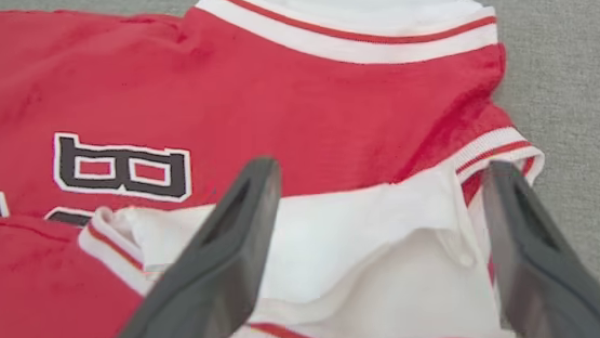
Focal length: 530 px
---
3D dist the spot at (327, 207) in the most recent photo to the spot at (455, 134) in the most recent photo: 6.4 centimeters.
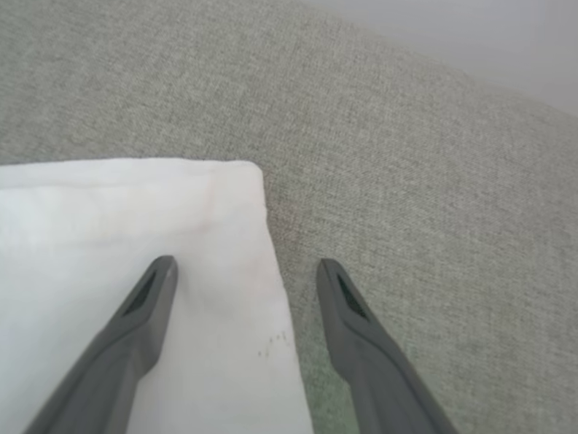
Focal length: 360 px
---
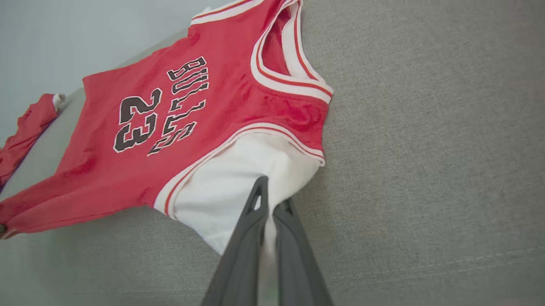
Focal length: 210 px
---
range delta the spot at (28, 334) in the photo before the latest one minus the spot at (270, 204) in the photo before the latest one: -4.4 centimeters.
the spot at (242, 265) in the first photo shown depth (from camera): 8.6 centimeters.
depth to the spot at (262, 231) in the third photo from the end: 9.5 centimeters.
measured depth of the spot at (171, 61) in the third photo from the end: 27.1 centimeters.
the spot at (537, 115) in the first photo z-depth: 22.8 centimeters.
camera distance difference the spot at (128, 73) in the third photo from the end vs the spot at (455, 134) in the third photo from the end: 5.7 centimeters.
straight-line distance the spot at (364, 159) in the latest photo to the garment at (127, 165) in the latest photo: 26.2 centimeters.
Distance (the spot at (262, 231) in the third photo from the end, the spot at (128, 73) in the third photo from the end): 20.3 centimeters.
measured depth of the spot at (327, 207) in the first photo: 19.9 centimeters.
